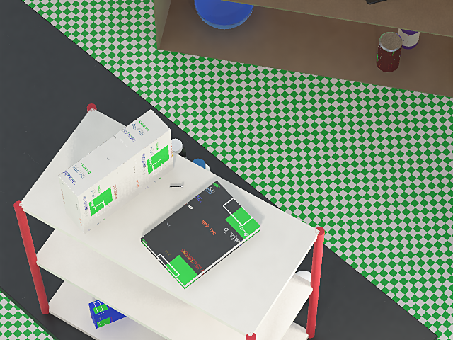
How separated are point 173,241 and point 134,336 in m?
0.500

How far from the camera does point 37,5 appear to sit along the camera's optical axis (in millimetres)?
5044

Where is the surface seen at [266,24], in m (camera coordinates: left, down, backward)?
(-0.117, -0.426, -5.000)

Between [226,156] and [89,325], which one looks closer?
[89,325]

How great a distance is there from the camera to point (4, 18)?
389.7 cm

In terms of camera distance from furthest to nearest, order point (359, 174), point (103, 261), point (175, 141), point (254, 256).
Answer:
point (359, 174), point (175, 141), point (103, 261), point (254, 256)

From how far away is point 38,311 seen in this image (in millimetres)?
3558

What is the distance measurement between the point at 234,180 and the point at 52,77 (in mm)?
483

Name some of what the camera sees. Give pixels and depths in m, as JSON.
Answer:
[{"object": "book", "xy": [200, 234], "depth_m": 3.079}]

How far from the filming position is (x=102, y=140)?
3.189 m

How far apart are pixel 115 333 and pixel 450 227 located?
4.779 ft

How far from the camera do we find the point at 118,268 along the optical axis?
3.327 meters

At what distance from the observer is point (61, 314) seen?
354.0 centimetres

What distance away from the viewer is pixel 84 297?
11.671ft

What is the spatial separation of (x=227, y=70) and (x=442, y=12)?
666 mm

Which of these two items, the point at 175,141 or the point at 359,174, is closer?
the point at 175,141

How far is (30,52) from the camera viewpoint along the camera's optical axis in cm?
385.4

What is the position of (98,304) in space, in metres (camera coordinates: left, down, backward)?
(0.261, 0.274, -3.468)
